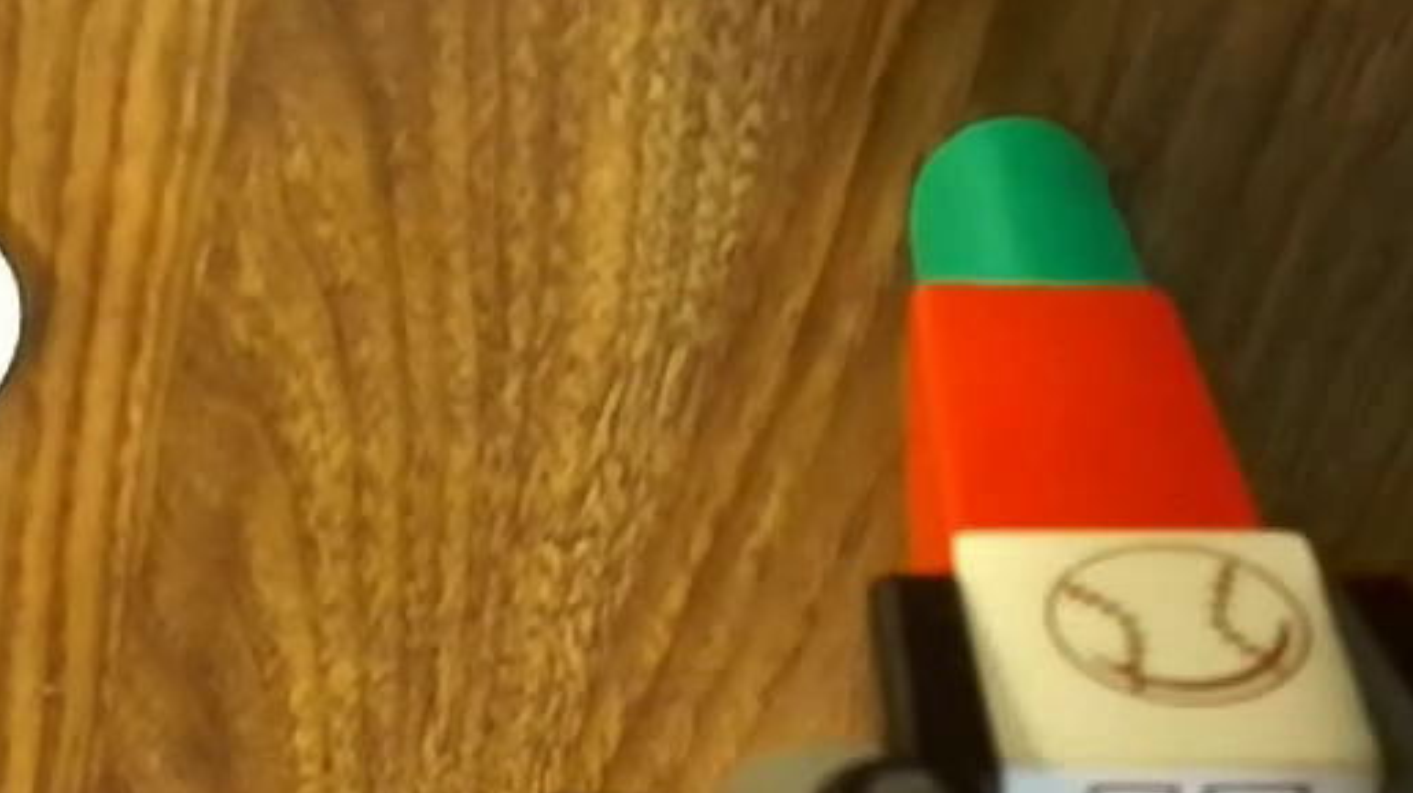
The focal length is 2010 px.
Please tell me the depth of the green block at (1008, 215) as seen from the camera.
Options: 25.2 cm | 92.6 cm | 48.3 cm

25.2 cm

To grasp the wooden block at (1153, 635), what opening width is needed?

2.8 cm

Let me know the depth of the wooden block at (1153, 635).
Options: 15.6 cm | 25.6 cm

15.6 cm

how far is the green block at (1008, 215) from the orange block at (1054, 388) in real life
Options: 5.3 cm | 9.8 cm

5.3 cm

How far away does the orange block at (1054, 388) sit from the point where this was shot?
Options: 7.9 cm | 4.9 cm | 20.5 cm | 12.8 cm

20.5 cm

